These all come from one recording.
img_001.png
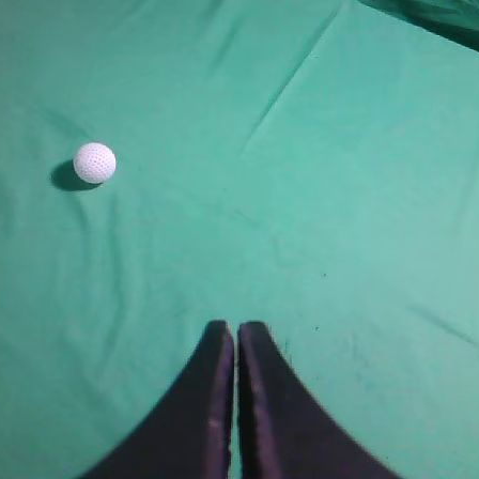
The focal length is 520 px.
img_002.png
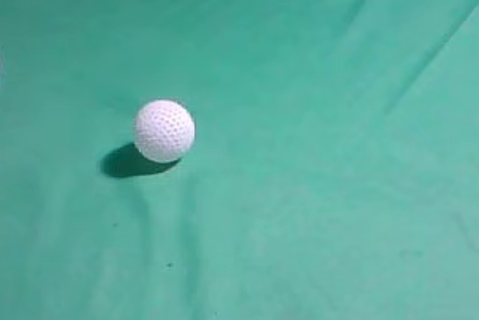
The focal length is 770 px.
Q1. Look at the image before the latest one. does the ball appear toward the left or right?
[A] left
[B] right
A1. [A]

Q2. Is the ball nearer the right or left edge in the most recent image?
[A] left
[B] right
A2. [A]

